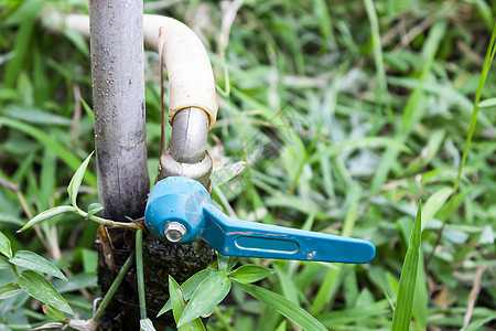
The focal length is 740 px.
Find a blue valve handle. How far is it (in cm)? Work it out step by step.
Position in the image: (241, 232)
Opposite edges: (147, 205), (369, 260)
Span in pixels = √((369 − 147)² + (260 − 205)²) = 229 px
True span ≈ 10.6 cm
Distance from the camera = focal length × true span ÷ span in pixels = 740 × 10.6 ÷ 229 = 34.3 cm
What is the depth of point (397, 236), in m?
0.534
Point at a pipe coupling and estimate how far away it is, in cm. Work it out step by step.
Position in the image: (185, 169)
Opposite edges: (159, 164), (211, 172)
Span in pixels = √((211 − 159)² + (172 − 164)²) = 53 px
True span ≈ 2.6 cm
Distance from the camera = focal length × true span ÷ span in pixels = 740 × 2.6 ÷ 53 = 36.3 cm
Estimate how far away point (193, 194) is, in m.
0.343
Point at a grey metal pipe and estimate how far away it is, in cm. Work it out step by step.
Position in the image: (189, 136)
Opposite edges: (184, 162), (193, 108)
Span in pixels = √((193 − 184)² + (162 − 108)²) = 55 px
True span ≈ 2.7 cm
Distance from the camera = focal length × true span ÷ span in pixels = 740 × 2.7 ÷ 55 = 36.3 cm
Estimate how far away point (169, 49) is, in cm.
38.9
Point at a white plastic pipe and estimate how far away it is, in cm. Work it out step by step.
Position in the image: (175, 61)
Opposite edges: (52, 12), (217, 100)
Span in pixels = √((217 − 52)² + (100 − 12)²) = 187 px
True span ≈ 9.5 cm
Distance from the camera = focal length × true span ÷ span in pixels = 740 × 9.5 ÷ 187 = 37.6 cm
